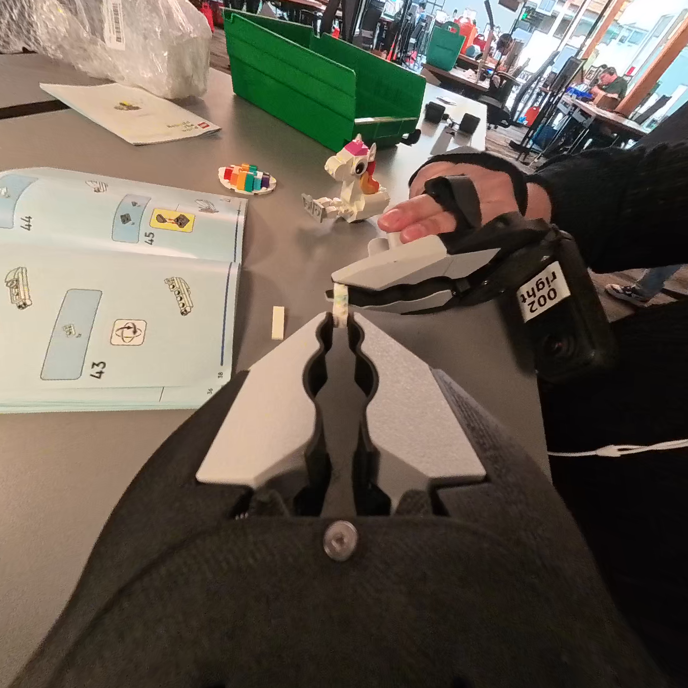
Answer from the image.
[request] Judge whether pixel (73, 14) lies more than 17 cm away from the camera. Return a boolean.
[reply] True
